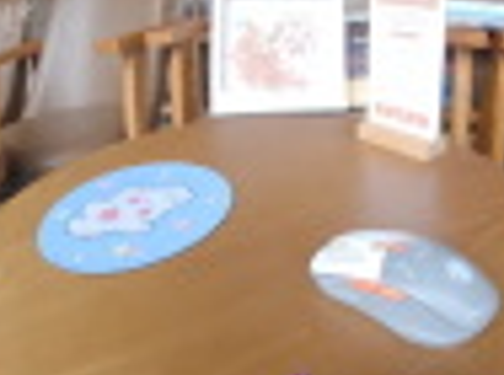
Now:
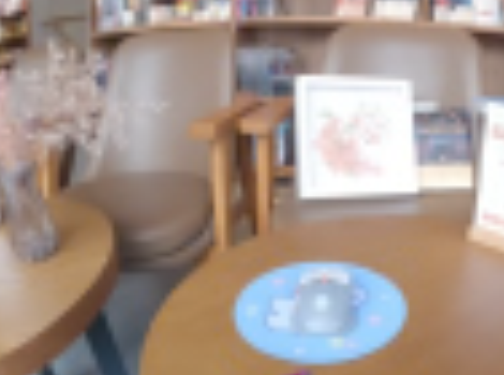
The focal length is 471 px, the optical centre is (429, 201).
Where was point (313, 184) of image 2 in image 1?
[227, 100]
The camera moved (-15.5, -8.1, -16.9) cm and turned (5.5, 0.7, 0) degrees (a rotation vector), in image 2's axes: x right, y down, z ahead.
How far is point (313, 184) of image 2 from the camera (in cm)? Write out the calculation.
Same point in image 1: (227, 100)
Lens distortion: too large to triangulate
Depth ≈ 105.4 cm
